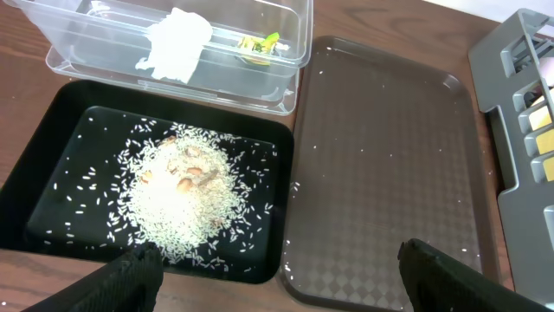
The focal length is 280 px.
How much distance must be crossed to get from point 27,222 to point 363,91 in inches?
18.08

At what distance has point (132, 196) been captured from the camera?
312mm

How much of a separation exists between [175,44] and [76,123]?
153 mm

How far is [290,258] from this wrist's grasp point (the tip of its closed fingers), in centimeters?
24.5

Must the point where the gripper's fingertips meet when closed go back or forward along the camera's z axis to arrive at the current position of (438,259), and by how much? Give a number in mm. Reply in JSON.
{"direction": "back", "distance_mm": 19}

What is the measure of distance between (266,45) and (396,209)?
0.989ft

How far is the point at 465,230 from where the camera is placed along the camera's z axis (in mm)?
391

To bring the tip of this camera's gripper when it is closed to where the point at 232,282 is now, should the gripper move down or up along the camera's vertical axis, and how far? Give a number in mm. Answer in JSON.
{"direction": "down", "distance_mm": 100}

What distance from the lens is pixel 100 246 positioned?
28.7cm

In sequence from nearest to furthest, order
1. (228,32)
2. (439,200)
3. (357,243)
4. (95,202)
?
1. (95,202)
2. (357,243)
3. (439,200)
4. (228,32)

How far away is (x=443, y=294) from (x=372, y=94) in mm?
419

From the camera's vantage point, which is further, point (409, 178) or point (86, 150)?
point (409, 178)

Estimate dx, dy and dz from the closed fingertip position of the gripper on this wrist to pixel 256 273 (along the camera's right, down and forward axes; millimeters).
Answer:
(-24, 95, 215)

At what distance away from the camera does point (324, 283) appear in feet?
1.05

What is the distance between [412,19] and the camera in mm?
561

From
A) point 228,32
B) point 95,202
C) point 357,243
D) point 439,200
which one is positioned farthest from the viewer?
point 228,32

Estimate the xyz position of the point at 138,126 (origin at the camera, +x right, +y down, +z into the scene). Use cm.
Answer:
(-17.5, -3.8, 34.7)

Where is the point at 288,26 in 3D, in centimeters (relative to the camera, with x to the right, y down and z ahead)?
(1.4, -19.0, 40.9)

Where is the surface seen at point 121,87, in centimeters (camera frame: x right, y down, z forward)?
(-18.7, -8.1, 33.1)

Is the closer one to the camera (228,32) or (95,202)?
(95,202)

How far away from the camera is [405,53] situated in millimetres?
516

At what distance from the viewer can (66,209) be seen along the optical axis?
294 millimetres

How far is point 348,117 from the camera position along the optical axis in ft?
1.39

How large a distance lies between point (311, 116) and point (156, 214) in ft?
0.79

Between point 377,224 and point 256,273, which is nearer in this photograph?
point 256,273

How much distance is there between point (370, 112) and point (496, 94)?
231 millimetres

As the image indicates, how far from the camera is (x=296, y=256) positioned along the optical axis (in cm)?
32.7
